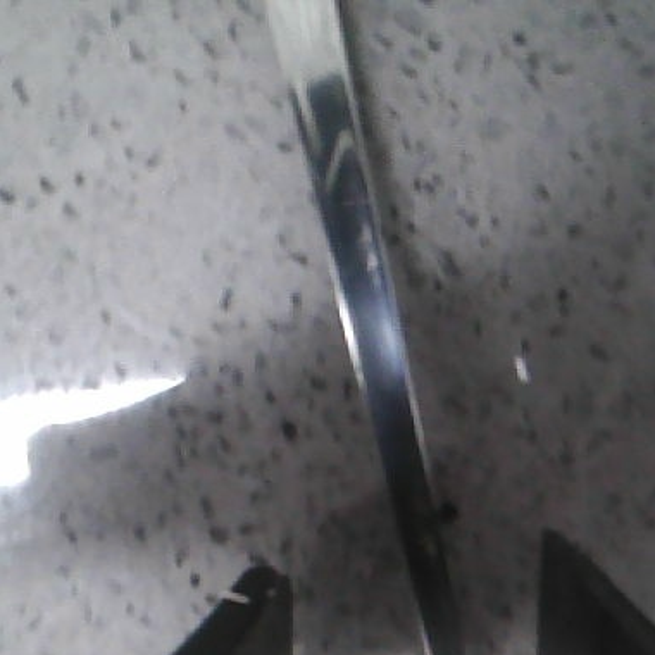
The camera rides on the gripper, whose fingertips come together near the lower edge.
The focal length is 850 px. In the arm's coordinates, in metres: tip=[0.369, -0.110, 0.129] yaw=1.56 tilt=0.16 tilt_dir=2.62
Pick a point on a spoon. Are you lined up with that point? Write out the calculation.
Spoon: pixel (309, 38)
Spot straight below the gripper: (417, 581)
Gap right in the picture ≈ -0.013 m
Gap up in the picture ≈ 0.078 m
Picture right, in the arm's axes = (cos(yaw), sin(yaw)) = (cos(1.56), sin(1.56)) = (0.011, 1.000)
Picture up, in the arm's axes = (-sin(yaw), cos(yaw)) = (-1.000, 0.011)
Move = gap right × picture right + gap up × picture up = -0.013 × (0.011, 1.000) + 0.078 × (-1.000, 0.011) = (-0.078, -0.012) m
New position = tip + move = (0.369, -0.110) + (-0.078, -0.012) = (0.291, -0.122) m
Distance to move = √((-0.078)² + (-0.012)²) = 0.079 m
Lined up (within 0.02 m)? 0.079 ≥ 0.02, so no
